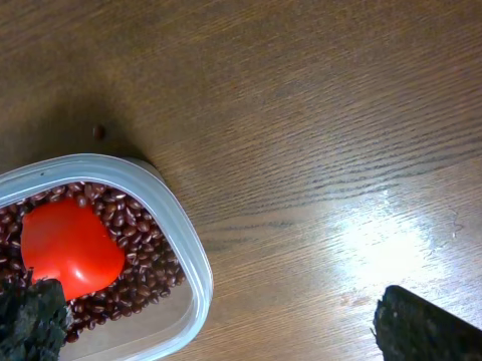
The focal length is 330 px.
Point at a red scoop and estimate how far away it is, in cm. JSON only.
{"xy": [67, 249], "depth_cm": 16.8}
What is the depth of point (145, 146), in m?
0.210
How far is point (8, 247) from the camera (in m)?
0.176
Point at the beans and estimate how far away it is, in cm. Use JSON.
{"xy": [134, 255], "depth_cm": 19.0}
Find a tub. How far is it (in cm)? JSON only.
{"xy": [192, 250], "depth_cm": 15.6}
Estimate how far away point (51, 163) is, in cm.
14.0
